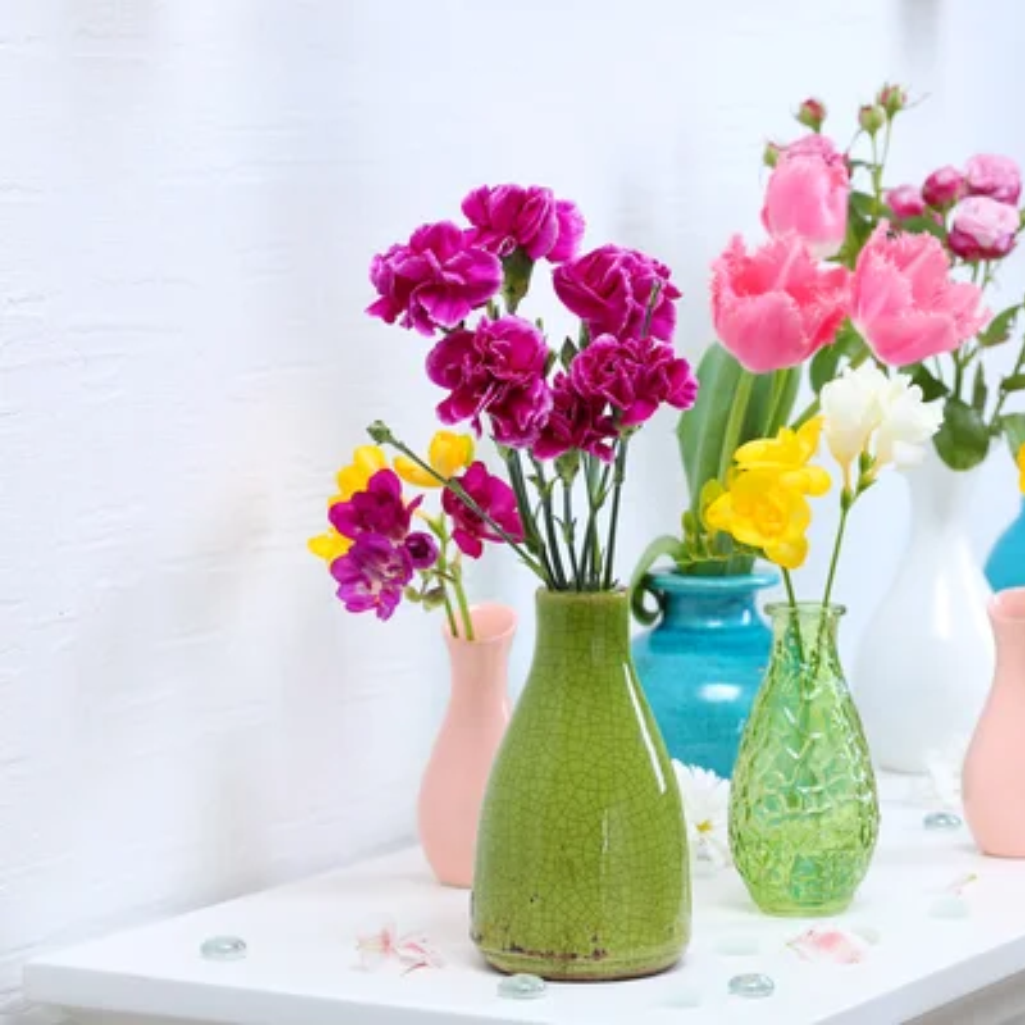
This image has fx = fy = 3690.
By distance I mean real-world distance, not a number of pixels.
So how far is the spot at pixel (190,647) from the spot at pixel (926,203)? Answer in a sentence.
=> I'd say 0.64 meters.
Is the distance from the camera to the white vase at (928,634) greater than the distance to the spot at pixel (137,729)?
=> yes
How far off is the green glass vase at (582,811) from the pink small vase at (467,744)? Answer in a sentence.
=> It's about 0.20 meters.
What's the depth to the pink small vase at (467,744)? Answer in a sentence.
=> Its depth is about 2.17 meters.
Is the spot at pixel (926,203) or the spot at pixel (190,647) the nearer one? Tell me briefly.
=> The spot at pixel (190,647), I think.
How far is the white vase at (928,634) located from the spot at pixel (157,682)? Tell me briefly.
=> Just about 0.60 meters.
